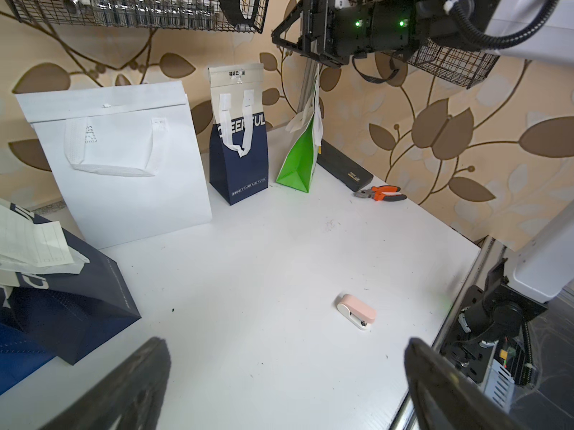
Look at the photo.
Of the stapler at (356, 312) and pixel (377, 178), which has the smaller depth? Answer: stapler at (356, 312)
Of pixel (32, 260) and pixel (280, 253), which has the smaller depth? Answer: pixel (32, 260)
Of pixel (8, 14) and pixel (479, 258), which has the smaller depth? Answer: pixel (8, 14)
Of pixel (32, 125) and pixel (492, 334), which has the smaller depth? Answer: pixel (32, 125)
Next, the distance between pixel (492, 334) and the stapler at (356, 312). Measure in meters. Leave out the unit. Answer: 0.235
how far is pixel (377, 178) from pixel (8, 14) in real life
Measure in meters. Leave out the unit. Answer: 0.821
